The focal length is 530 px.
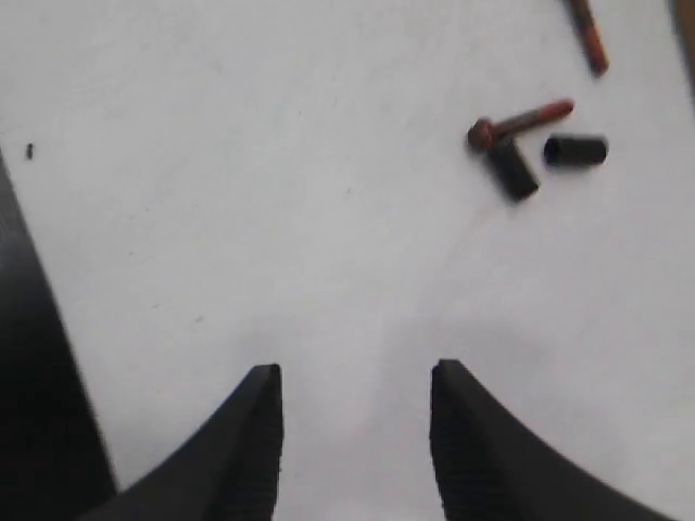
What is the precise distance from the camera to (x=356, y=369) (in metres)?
0.309

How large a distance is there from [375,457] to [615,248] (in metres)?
0.202

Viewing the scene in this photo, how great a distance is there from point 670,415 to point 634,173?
162 mm

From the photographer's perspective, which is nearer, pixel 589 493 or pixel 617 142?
pixel 589 493

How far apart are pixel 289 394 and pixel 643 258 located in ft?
0.800

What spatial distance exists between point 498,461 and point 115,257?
0.838ft

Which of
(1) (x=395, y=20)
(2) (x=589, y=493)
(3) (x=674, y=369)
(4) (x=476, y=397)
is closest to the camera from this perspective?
(2) (x=589, y=493)

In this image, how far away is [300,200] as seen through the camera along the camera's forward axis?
1.000 feet

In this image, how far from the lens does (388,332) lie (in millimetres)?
314

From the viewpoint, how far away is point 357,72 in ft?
1.030

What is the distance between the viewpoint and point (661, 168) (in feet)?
1.168

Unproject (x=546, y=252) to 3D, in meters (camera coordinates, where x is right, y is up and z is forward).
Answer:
(0.122, -0.008, 0.337)

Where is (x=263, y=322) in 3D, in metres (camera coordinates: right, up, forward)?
(-0.050, -0.047, 0.298)

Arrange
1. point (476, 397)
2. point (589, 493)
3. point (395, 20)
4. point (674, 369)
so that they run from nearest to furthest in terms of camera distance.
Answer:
point (589, 493), point (476, 397), point (395, 20), point (674, 369)

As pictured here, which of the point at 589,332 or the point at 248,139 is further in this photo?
the point at 589,332

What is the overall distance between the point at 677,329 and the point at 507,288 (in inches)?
4.95

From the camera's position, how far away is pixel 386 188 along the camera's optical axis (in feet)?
1.036

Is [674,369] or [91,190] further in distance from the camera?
[674,369]

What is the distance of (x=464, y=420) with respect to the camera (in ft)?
0.293

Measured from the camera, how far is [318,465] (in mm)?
302

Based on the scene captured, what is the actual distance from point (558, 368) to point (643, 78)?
0.649 ft

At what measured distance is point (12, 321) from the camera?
10.67 inches

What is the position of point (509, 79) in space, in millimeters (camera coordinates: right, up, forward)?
(98, 99, 334)
